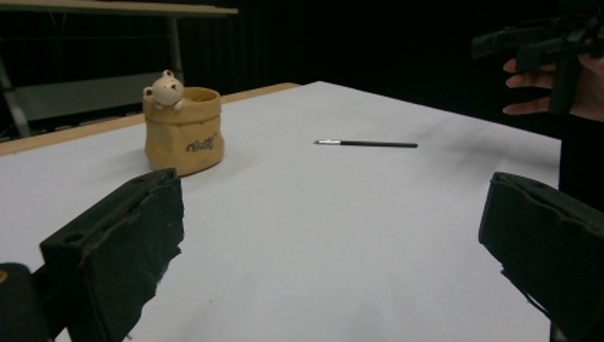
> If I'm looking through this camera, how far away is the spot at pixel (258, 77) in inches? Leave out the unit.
108.1
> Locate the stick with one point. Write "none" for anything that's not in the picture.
(366, 143)
